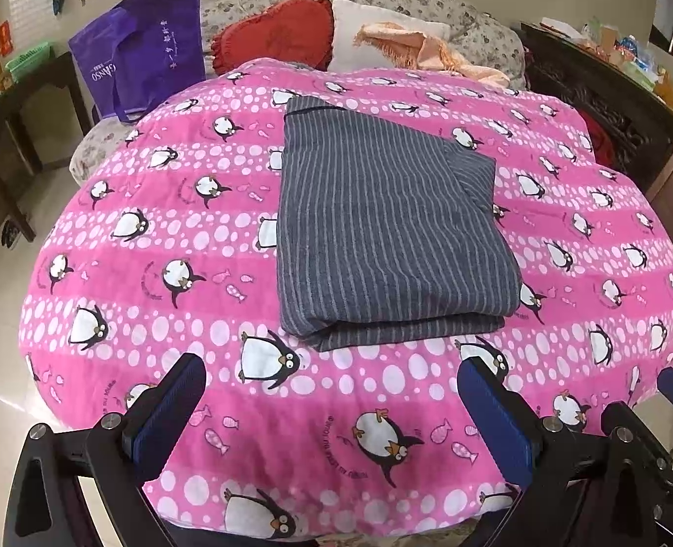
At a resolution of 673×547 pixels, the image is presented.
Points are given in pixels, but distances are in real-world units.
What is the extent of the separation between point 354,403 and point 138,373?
0.188 meters

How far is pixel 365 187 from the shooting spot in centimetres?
29.6

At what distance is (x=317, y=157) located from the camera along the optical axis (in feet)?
1.128

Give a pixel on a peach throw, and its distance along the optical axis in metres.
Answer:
[414,48], 0.682 metres

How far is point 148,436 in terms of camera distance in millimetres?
62

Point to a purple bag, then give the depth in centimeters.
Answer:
[144, 53], 45.5 centimeters

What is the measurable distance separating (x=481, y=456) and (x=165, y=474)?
9.59 inches

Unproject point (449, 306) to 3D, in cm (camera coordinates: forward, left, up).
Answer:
(21.9, -8.6, -2.5)

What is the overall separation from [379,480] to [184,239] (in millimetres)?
303

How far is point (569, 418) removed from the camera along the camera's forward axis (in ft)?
0.643

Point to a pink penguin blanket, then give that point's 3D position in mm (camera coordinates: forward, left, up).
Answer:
[188,260], at (292, 155, 14)

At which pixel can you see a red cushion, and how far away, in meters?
(276, 34), 0.715 meters

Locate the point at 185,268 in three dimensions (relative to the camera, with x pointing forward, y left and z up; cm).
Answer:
(28.5, 15.5, 0.5)

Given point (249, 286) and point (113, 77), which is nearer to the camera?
point (249, 286)

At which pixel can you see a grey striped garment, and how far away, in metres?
[385, 221], 0.263 metres

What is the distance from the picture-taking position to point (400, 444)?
0.649 ft

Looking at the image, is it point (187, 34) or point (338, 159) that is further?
point (187, 34)

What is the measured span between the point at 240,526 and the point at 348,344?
170mm

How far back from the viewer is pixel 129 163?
36.9cm

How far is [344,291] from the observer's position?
0.215 metres

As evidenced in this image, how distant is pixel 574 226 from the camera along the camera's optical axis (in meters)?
0.372

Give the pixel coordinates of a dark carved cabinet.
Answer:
(606, 103)
